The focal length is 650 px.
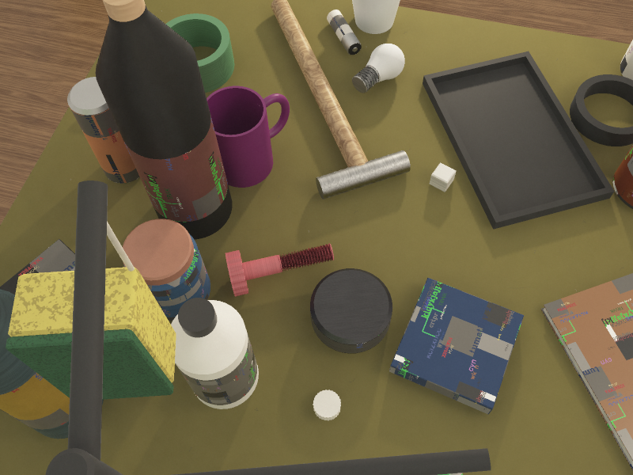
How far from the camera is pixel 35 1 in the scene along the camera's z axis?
222.7 centimetres

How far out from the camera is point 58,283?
0.323 m

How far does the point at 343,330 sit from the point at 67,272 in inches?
14.58

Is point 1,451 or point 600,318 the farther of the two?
point 600,318

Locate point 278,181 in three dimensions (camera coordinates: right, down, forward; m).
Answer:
(-0.046, -0.067, 0.788)

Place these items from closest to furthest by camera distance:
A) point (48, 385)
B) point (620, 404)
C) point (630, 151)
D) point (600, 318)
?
point (48, 385) < point (620, 404) < point (600, 318) < point (630, 151)

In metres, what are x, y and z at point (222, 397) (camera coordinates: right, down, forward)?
(-0.089, 0.152, 0.620)

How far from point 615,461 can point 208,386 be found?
1.282 feet

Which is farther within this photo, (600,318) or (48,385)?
(600,318)

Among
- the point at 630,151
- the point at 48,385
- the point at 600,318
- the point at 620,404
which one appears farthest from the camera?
the point at 630,151

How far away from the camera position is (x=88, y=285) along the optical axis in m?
0.259

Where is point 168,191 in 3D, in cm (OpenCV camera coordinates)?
(-15.0, -4.7, 66.4)

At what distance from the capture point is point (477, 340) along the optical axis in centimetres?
66.1

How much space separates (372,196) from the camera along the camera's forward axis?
2.541 feet

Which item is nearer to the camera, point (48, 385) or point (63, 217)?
point (48, 385)

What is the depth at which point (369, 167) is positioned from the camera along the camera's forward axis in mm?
763

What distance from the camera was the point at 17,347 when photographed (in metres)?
0.308

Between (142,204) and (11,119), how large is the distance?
4.698ft

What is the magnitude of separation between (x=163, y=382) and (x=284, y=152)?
0.482m

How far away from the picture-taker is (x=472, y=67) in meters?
0.851

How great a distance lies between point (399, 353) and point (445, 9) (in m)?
1.774

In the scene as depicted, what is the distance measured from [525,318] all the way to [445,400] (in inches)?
5.01

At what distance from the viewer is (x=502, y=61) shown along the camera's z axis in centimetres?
85.5
